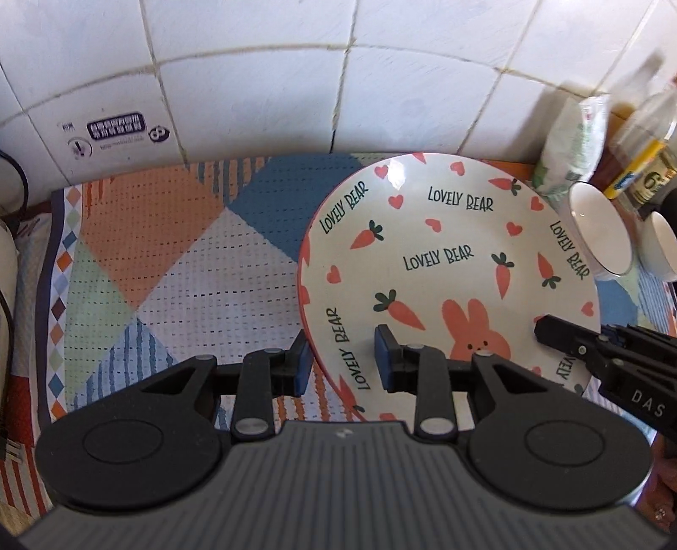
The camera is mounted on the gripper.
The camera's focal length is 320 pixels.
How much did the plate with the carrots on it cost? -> The photo can't tell us what the plate cost.
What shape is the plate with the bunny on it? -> Round
What's the camera's distance to the surface at [597, 224]? Measure in cm. No need to be exact. -> 29 cm
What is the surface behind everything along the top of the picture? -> A white tiled wall
